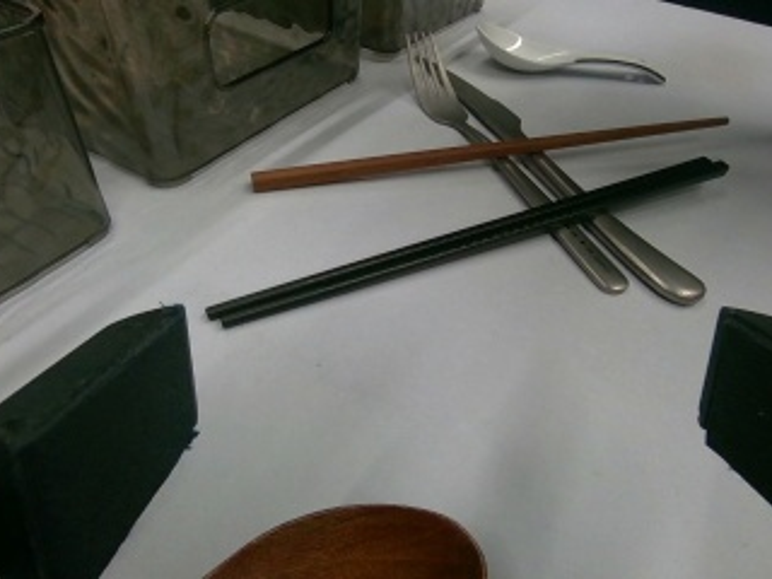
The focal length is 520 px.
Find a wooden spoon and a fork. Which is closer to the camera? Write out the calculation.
Wooden spoon: pixel (363, 541), depth ≈ 12.0 cm
Fork: pixel (440, 104), depth ≈ 28.5 cm
Compare the depths: 12.0 < 28.5
Answer: wooden spoon
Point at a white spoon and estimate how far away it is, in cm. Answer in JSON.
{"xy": [522, 54], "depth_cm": 32.6}
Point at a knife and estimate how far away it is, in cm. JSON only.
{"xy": [657, 271], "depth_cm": 20.6}
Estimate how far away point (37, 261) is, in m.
0.177
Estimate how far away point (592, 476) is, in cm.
14.9
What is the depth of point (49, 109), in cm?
16.1
